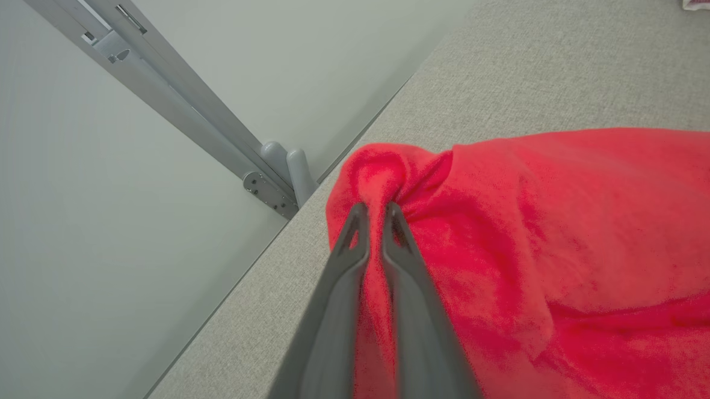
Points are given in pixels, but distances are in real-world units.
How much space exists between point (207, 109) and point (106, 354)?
1.367 ft

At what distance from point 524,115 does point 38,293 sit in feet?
1.905

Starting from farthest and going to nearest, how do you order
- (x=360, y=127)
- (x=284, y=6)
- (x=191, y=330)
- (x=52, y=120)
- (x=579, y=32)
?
1. (x=360, y=127)
2. (x=191, y=330)
3. (x=284, y=6)
4. (x=52, y=120)
5. (x=579, y=32)

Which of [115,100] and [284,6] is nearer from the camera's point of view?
[115,100]

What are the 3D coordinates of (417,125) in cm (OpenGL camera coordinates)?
(5.9, 7.0, -27.8)

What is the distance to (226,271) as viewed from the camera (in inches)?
22.17

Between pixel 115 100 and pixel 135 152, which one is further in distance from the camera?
pixel 135 152

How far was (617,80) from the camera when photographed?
0.218 metres

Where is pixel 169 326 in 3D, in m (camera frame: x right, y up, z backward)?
(-0.327, -0.225, -0.521)

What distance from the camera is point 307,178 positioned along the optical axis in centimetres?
56.8

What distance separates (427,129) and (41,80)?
387 millimetres

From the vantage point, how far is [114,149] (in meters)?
0.358

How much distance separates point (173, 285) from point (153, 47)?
0.362 meters

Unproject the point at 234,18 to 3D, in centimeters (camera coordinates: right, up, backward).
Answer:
(-16.5, 24.9, -39.9)

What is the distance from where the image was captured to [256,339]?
22.3 cm

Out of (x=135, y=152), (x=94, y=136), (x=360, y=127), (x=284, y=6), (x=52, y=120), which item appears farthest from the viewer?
(x=360, y=127)

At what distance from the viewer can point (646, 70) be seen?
214 millimetres

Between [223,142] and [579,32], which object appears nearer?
[579,32]

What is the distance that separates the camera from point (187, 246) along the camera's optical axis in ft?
1.584

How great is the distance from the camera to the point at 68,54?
0.293 m

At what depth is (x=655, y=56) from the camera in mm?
218

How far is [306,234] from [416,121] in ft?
0.488

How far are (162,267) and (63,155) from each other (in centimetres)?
21.3
